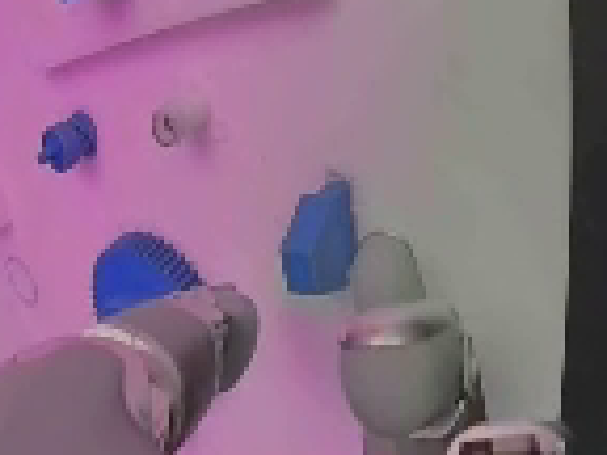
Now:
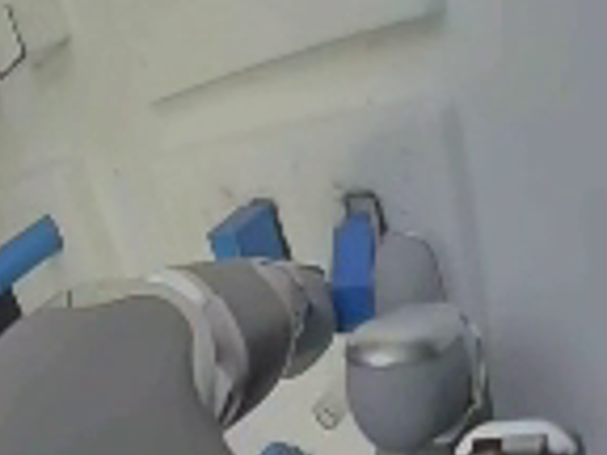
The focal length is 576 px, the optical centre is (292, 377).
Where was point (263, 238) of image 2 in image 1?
out of view
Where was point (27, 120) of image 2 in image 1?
out of view
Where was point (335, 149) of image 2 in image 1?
out of view
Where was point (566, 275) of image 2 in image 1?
out of view
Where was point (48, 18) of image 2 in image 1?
out of view
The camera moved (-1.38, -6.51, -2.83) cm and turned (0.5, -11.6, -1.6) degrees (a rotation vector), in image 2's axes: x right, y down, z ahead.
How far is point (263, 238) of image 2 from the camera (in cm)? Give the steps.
Match in image 1: out of view, so can't triangulate
Depth ≈ 16.2 cm
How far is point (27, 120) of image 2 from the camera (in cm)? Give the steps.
Match in image 1: out of view, so can't triangulate
Depth ≈ 25.3 cm
